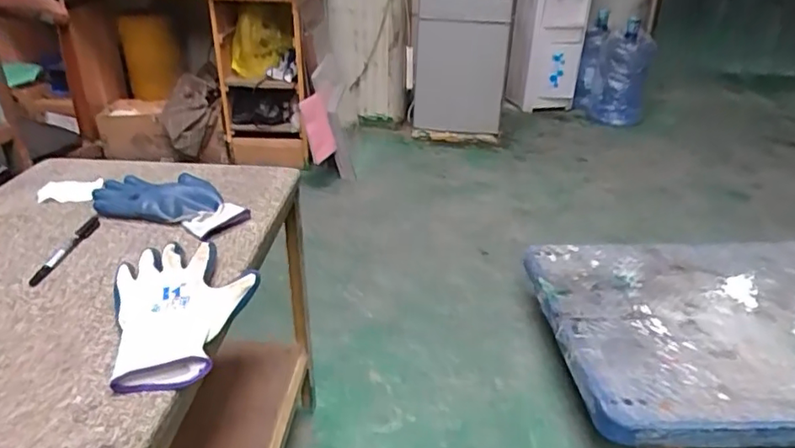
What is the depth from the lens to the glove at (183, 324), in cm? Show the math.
Opposite edges: (173, 243), (173, 390)
Real size parallel to the image plane ≈ 14.7 cm
Apparent size = 390 − 243 = 147 px
Focal length ≈ 570 px
Depth = focal length × real size / apparent size = 570 × 14.7 / 147 = 57.0 cm
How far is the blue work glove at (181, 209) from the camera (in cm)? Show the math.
Opposite edges: (102, 183), (250, 218)
Real size parallel to the image plane ≈ 20.5 cm
Apparent size = √((250 − 102)² + (218 − 183)²) = 152 px
Depth = focal length × real size / apparent size = 570 × 20.5 / 152 = 76.9 cm
